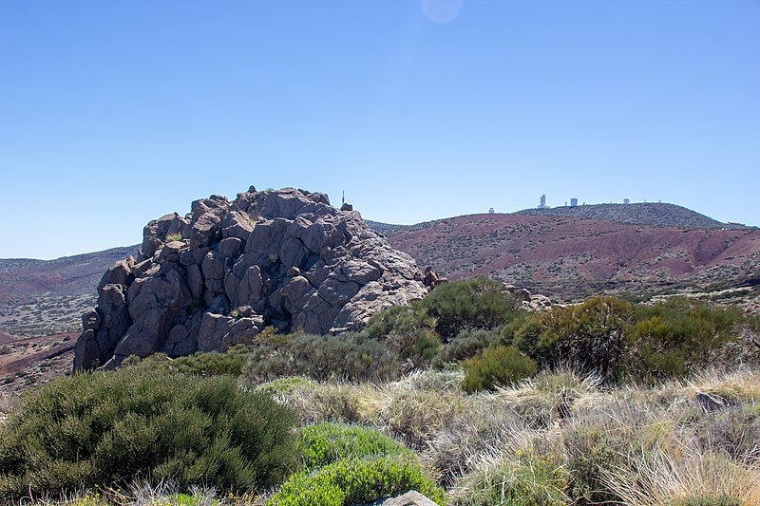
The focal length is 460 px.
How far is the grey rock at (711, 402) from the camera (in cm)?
554.7
